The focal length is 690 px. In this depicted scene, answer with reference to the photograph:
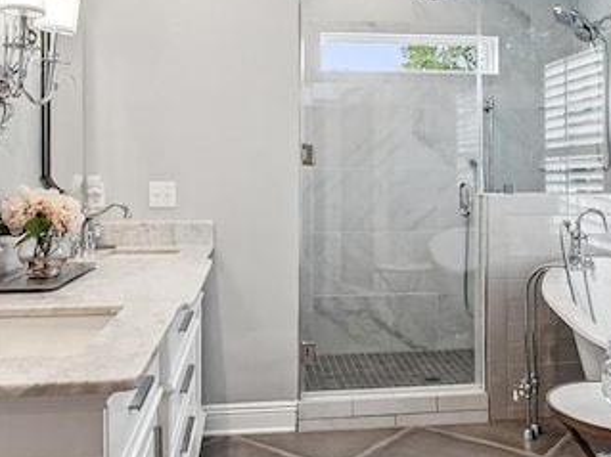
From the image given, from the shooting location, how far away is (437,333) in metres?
3.85

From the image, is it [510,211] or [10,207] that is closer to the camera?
[10,207]

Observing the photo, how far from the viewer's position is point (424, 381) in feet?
11.6

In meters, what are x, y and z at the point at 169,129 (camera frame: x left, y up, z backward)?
(0.63, 0.47, -3.19)

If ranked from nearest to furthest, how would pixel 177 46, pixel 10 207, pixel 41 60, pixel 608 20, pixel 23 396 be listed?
pixel 23 396, pixel 10 207, pixel 41 60, pixel 177 46, pixel 608 20

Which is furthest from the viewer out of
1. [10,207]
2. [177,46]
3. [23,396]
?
[177,46]

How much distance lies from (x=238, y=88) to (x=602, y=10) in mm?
2233

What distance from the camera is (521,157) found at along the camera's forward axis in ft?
12.4

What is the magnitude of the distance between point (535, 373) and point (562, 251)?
0.61 meters

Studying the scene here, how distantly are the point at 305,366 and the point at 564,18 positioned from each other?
248 cm

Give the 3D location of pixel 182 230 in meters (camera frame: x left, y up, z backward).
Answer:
(0.56, 0.00, -3.20)

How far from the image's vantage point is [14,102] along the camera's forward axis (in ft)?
7.71

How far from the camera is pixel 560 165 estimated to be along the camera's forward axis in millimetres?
3794

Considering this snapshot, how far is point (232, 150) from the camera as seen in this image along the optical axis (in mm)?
3211

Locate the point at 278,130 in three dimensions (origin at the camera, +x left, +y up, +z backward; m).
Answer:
(0.12, 0.46, -3.21)

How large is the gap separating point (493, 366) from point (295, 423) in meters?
0.99

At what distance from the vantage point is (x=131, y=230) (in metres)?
3.19

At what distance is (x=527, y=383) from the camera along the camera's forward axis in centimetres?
326

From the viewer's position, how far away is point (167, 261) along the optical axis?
104 inches

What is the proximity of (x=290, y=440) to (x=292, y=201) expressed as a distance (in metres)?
1.08

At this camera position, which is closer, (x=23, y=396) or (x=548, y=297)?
(x=23, y=396)

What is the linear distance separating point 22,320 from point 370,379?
221cm

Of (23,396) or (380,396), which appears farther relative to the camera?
(380,396)
